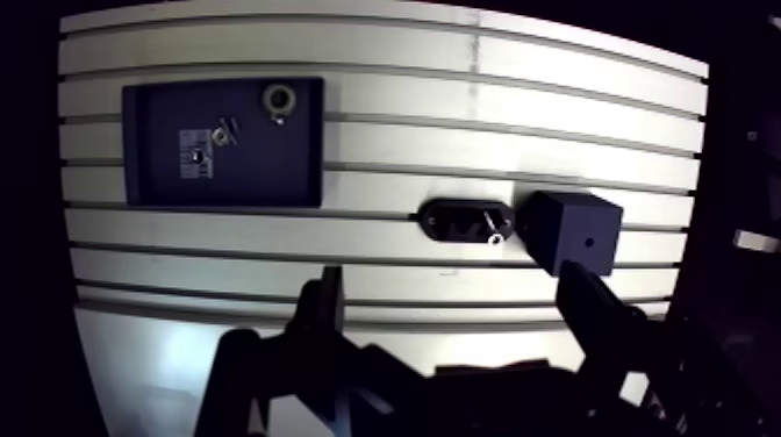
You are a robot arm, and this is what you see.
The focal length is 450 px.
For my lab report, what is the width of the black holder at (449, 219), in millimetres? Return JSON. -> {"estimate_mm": 45}
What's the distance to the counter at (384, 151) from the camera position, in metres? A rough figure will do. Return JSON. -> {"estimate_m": 0.45}
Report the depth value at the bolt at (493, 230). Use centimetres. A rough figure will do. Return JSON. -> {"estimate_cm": 45}
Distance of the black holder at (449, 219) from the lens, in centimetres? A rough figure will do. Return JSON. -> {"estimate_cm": 45}
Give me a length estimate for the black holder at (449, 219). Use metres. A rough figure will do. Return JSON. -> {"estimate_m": 0.11}
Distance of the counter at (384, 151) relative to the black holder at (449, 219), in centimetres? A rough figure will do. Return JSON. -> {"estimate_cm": 10}
